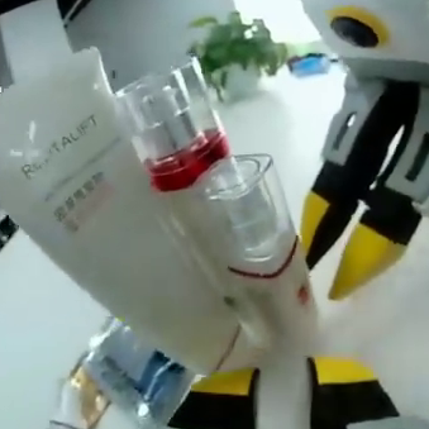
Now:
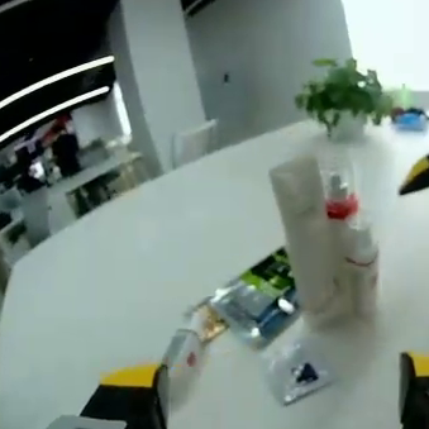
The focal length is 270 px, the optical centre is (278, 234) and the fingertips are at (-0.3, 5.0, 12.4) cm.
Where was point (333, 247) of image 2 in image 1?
[194, 249]
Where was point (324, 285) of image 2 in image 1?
[209, 314]
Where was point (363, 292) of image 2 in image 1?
[287, 317]
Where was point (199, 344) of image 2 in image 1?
out of view
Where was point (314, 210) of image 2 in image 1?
[104, 184]
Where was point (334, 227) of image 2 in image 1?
[179, 210]
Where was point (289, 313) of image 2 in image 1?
[180, 366]
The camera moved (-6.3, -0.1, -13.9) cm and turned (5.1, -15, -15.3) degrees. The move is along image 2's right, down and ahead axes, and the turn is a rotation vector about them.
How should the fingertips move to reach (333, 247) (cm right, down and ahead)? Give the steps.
Same point in image 1: (194, 249)
Lens distortion: small
With the camera's turn undone = (194, 249) rotated by (-5.1, 15, 15.3) degrees = (262, 259)
Disparity in x = 262 - 333 = -71 px
Pixels from centre = 262 - 278 = -16 px
Depth = (focal length * move right - pixels from centre * move ahead) / disparity = (270 * (-6.3) - (-16) * (-13.9)) / (-71) = (-1701 - 222.4) / (-71) = -1923.4 / (-71) = 27.1 cm
Right of the camera = (x - centre x) * depth / focal length = (333 - 278) * 27.1 / 270 = 5.5 cm
Down from the camera = (y - centre y) * depth / focal length = (247 - 234) * 27.1 / 270 = 1.3 cm
From the fingertips = (right, down, depth) - fingertips = (5.5, 1.3, 27.1) - (-0.3, 5.0, 12.4) = (5.8, -3.7, 14.7) cm
Between the fingers? no
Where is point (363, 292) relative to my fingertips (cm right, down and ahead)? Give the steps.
Same point in image 1: (287, 317)
Lens distortion: small
With the camera's turn undone = (287, 317) rotated by (-5.1, 15, 15.3) degrees = (333, 356)
Disparity in y = 356 - 292 = 64 px
Pixels from centre = 356 - 234 = 122 px
Depth = (focal length * move down - pixels from centre * move ahead) / disparity = (270 * (-0.1) - 122 * (-13.9)) / 64 = (-27 - (-1695.8)) / 64 = 1668.8 / 64 = 26.1 cm
Right of the camera: about 8.8 cm
Down from the camera: about 6.0 cm
From the fingertips = (right, down, depth) - fingertips = (8.8, 6.0, 26.1) - (-0.3, 5.0, 12.4) = (9.1, 1.0, 13.7) cm
Between the fingers? no
